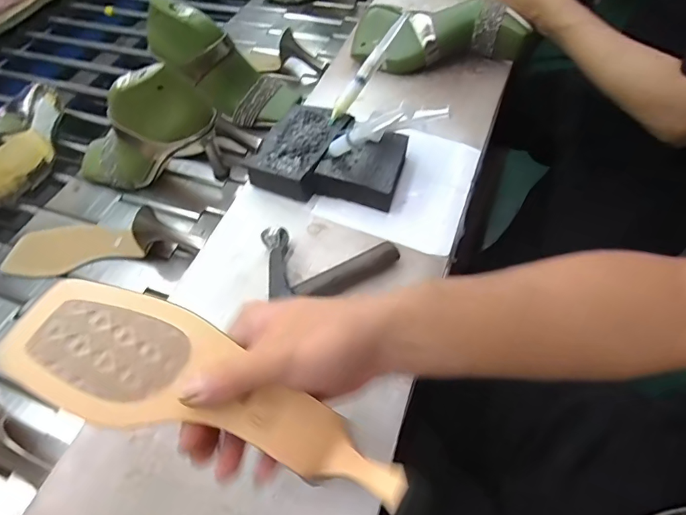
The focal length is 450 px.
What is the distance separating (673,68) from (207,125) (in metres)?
0.56

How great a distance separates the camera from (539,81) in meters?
0.64

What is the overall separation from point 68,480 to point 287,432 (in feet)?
0.68

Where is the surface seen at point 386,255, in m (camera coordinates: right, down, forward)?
(0.042, -0.002, 0.433)

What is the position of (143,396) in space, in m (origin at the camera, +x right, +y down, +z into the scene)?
(-0.118, 0.082, 0.268)

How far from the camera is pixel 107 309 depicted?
0.28 meters

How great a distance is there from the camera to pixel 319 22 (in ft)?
2.88

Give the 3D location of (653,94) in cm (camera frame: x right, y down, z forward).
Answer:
(38.1, -20.0, 54.9)

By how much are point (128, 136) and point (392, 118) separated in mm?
342

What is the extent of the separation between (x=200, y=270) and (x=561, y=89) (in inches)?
21.51

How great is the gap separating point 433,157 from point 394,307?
30.1cm

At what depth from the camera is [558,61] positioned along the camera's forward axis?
0.59m

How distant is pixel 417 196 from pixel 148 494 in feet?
1.24

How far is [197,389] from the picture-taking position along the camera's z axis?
0.856 ft

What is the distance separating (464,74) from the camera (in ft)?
2.10

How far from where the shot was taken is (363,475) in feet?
0.91

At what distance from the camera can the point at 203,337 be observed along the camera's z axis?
284 mm

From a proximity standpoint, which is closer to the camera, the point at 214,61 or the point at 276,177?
the point at 276,177

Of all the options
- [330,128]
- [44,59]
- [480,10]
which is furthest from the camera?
[44,59]

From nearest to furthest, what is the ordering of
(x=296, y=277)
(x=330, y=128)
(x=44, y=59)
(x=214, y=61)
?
(x=296, y=277)
(x=330, y=128)
(x=214, y=61)
(x=44, y=59)

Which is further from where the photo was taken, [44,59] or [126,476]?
[44,59]

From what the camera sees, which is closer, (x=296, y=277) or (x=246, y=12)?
(x=296, y=277)

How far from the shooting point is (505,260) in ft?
2.88
